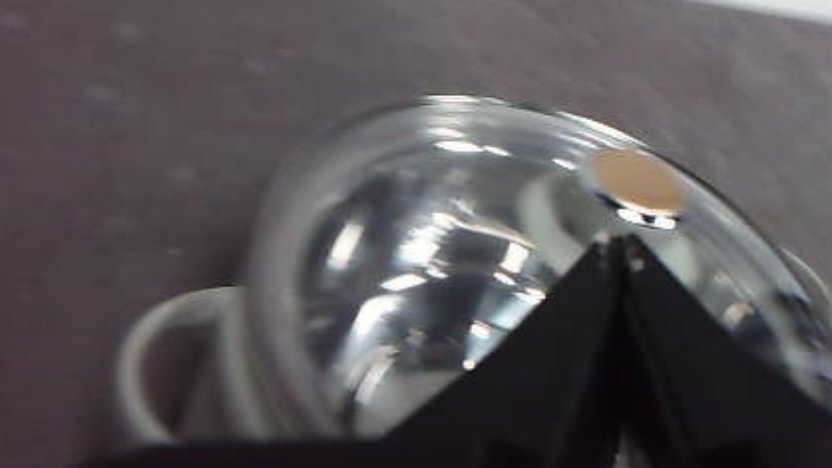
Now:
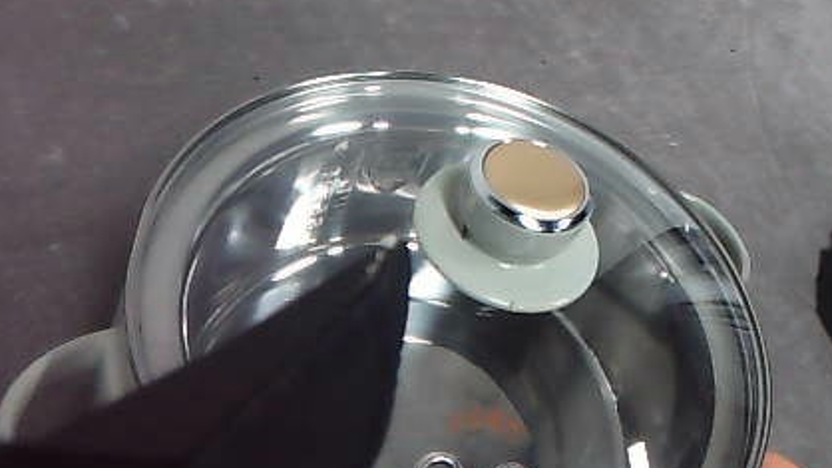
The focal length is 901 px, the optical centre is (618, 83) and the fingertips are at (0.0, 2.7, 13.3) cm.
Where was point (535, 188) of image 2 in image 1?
[639, 188]
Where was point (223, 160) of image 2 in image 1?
[350, 154]
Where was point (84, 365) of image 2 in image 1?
[205, 318]
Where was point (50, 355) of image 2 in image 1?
[174, 303]
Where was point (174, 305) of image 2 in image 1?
[293, 274]
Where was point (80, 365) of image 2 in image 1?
[201, 318]
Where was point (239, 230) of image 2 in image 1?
[356, 238]
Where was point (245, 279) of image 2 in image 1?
[356, 280]
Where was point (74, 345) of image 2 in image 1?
[197, 296]
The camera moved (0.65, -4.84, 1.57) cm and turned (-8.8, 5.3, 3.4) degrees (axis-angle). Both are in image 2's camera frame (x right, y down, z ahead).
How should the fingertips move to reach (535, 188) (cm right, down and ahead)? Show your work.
In image 1: (639, 188)
Lens distortion: small
With the camera's turn undone = (639, 188) rotated by (8.8, -5.3, -3.4) degrees = (558, 50)
Parallax in y = 50 − 188 = -138 px
Pixels from centre = 50 − 83 = -33 px
Depth = (focal length × move down − pixels from centre × move ahead) / parallax = (901 × (-4.84) − (-33) × 1.57) / (-138) = (-4360.84 − (-51.81)) / (-138) = -4309.03 / (-138) = 31.2 cm
Right of the camera = (x − centre x) × depth / focal length = (535 − 618) × 31.2 / 901 = -2.9 cm
Down from the camera = (y − centre y) × depth / focal length = (188 − 83) × 31.2 / 901 = 3.6 cm
From the fingertips = (right, down, depth) − fingertips = (-2.9, 3.6, 31.2) − (0.0, 2.7, 13.3) = (-2.9, 0.9, 17.9) cm
If I closed now, would that point be between the fingertips? no
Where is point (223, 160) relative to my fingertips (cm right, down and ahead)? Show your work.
In image 1: (350, 154)
Lens distortion: small
With the camera's turn undone = (350, 154) rotated by (8.8, -5.3, -3.4) degrees = (258, 34)
Parallax in y = 34 − 160 = -126 px
Pixels from centre = 34 − 83 = -49 px
Depth = (focal length × move down − pixels from centre × move ahead) / parallax = (901 × (-4.84) − (-49) × 1.57) / (-126) = (-4360.84 − (-76.93)) / (-126) = -4283.91 / (-126) = 34.0 cm
Right of the camera = (x − centre x) × depth / focal length = (223 − 618) × 34.0 / 901 = -14.9 cm
Down from the camera = (y − centre y) × depth / focal length = (160 − 83) × 34.0 / 901 = 2.9 cm
From the fingertips = (right, down, depth) − fingertips = (-14.9, 2.9, 34.0) − (0.0, 2.7, 13.3) = (-14.9, 0.2, 20.7) cm
If I closed now, would that point be between the fingertips? no
